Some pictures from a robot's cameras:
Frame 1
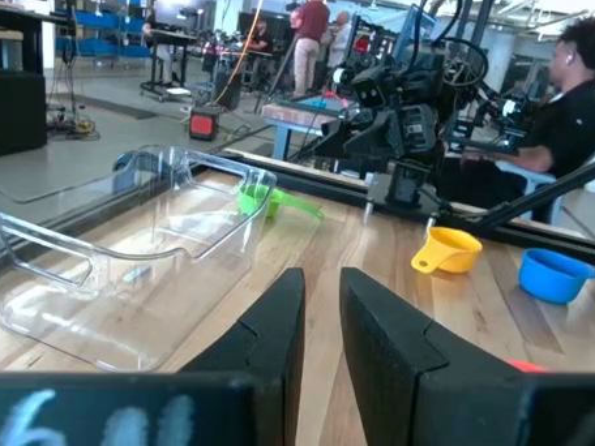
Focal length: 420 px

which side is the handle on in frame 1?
left

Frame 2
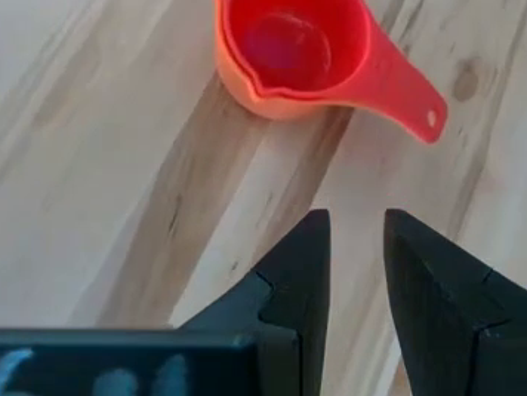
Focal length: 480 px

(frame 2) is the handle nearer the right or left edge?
right

